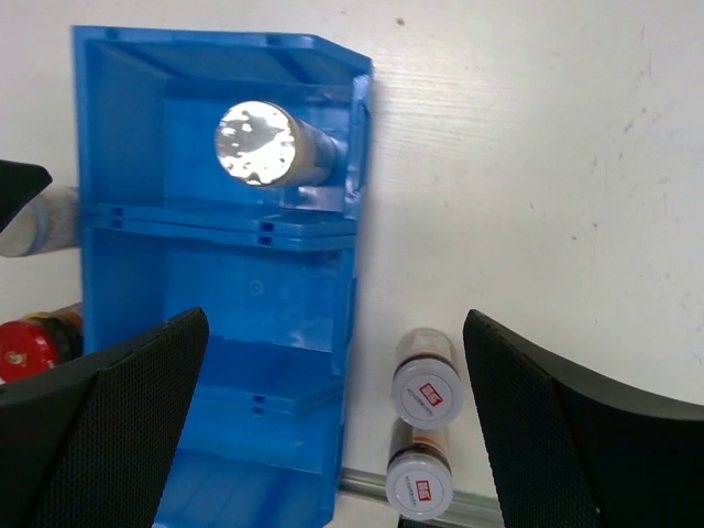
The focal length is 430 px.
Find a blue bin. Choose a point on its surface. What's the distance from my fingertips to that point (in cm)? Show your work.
Where the fingertips would meet: pixel (333, 318), depth ≈ 14.9 cm
Blue bin: pixel (240, 457), depth ≈ 51.8 cm
Forward = object depth − fingertip depth = 51.8 − 14.9 = 36.9 cm
Right of the fingertips ≈ -12.9 cm
Down from the fingertips ≈ 20.9 cm
Total distance = √(forward² + right² + down²) = √(36.9² + (-12.9)² + 20.9²) = 44.3 cm
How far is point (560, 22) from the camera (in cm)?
38.7
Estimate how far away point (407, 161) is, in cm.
43.0
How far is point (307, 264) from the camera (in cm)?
46.4
